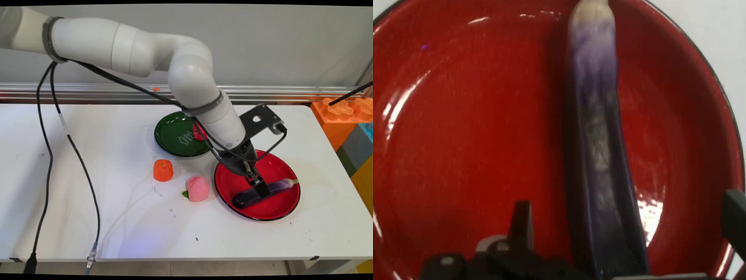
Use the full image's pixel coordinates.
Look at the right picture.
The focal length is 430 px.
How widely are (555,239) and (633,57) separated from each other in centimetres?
13.1

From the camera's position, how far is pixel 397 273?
24.1cm

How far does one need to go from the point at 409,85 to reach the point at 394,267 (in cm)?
10.8

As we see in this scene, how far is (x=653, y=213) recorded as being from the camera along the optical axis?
0.281 m

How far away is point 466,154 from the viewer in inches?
10.45

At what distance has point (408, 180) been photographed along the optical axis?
10.07 inches

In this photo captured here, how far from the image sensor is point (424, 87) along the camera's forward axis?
0.267 m

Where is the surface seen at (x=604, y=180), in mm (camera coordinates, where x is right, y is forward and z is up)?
(25, 246, -23)

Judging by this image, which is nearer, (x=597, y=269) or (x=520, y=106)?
(x=597, y=269)

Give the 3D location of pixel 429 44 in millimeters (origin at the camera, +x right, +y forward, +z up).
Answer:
(-81, 265, 60)

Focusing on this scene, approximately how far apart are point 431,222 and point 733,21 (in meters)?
0.252

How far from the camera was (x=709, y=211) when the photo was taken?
27.5cm

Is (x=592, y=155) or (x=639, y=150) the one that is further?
(x=639, y=150)

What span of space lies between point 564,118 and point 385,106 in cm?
10.9

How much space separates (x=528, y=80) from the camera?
282 mm

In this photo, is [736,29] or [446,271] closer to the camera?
[446,271]

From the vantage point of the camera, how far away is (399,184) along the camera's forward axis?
25.4cm
